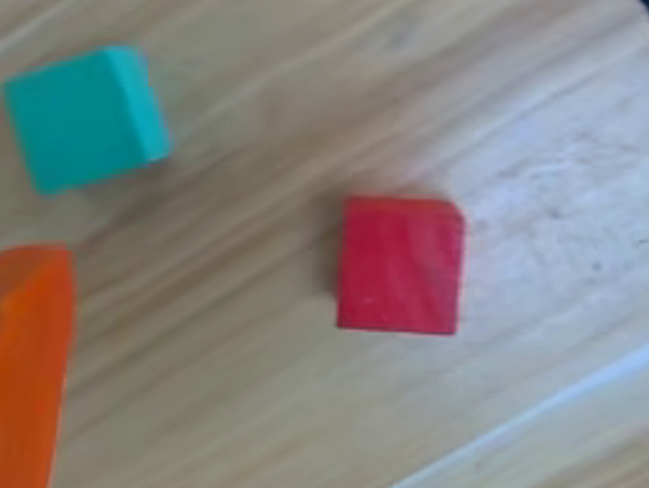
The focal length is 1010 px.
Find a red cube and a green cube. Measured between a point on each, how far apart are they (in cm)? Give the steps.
Red cube: at (402, 264), depth ≈ 33.0 cm
Green cube: at (85, 118), depth ≈ 32.6 cm
Offset in the image plane ≈ 11.3 cm
Depth offset = 33.0 - 32.6 = 0.4 cm
Distance = √(offset in the image plane² + depth offset²) = √(11.3² + 0.4²) = 11.3 cm
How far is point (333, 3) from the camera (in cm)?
35.7
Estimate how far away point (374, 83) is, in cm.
36.1
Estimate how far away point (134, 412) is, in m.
0.382
